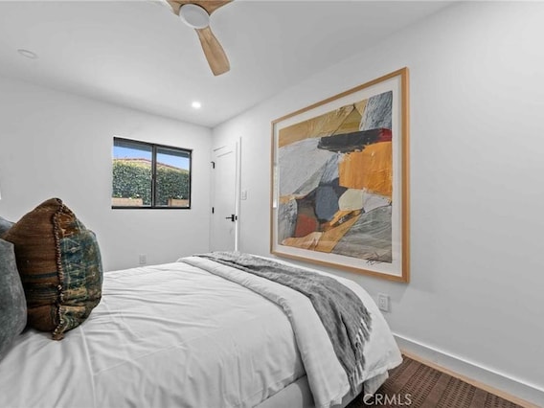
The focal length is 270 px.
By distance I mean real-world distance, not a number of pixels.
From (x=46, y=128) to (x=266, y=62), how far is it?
8.73 ft

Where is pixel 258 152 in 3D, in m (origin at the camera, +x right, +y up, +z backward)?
(-0.18, 0.69, -3.58)

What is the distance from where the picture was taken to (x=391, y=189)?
2100mm

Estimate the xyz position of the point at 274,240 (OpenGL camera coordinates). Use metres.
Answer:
(0.04, -0.45, -3.24)

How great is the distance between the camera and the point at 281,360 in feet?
3.60

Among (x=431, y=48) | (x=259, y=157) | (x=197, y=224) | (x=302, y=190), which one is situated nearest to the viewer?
(x=431, y=48)

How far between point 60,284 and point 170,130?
139 inches

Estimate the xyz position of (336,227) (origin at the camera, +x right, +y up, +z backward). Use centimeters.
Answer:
(62, -22, -249)

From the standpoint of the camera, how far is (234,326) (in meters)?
1.09

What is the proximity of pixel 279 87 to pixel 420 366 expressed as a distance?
2988 millimetres

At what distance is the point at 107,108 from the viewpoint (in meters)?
3.61

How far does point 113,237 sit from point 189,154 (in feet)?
5.49

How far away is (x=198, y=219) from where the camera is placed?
4475 millimetres

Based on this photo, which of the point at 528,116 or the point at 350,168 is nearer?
the point at 528,116

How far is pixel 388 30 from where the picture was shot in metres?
2.11

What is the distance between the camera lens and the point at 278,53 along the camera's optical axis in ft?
8.09

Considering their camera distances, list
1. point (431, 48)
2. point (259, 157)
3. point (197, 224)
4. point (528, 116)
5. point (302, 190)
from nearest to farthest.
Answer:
1. point (528, 116)
2. point (431, 48)
3. point (302, 190)
4. point (259, 157)
5. point (197, 224)

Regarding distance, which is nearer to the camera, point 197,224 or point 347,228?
point 347,228

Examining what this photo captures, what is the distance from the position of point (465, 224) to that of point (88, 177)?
4042mm

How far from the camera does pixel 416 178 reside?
6.49ft

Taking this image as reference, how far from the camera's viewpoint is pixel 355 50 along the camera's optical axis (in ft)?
7.79

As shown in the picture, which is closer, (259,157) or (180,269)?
(180,269)

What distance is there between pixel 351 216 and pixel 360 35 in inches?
60.4
